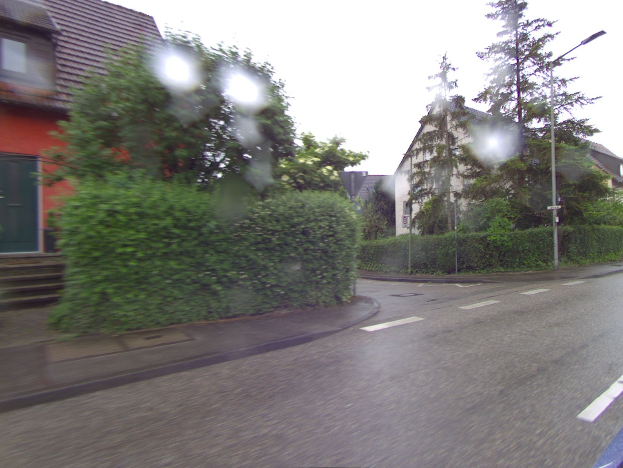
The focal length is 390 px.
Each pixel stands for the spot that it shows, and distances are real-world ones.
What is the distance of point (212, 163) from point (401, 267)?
1547 cm

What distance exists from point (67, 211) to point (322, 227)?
4.19 metres

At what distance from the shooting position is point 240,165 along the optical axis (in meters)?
6.82

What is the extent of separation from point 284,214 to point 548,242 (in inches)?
510

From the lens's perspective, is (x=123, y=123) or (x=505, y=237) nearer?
(x=123, y=123)

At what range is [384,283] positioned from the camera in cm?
1641

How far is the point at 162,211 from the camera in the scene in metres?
5.78

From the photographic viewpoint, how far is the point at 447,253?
56.2 feet

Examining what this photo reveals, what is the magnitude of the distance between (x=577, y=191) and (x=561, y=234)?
2.28 m

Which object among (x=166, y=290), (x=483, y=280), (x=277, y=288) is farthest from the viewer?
(x=483, y=280)

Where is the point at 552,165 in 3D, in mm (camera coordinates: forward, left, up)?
(17659, -11351, 3115)

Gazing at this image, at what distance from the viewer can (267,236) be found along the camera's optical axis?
692 cm

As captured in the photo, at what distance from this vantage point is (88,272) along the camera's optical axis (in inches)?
210

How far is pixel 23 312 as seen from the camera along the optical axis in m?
7.02

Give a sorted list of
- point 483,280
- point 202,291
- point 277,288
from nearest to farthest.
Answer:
1. point 202,291
2. point 277,288
3. point 483,280

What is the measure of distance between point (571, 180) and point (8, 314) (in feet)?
66.2

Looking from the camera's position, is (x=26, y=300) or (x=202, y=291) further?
(x=26, y=300)

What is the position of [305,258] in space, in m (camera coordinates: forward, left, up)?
(7.53, 0.11, -0.45)

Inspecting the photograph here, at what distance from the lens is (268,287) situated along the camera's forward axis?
22.9 feet

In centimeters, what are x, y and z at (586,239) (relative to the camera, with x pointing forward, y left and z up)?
(1740, -1277, -25)

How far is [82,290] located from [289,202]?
357 centimetres

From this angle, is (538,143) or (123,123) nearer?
(123,123)

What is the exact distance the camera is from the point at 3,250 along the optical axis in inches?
354
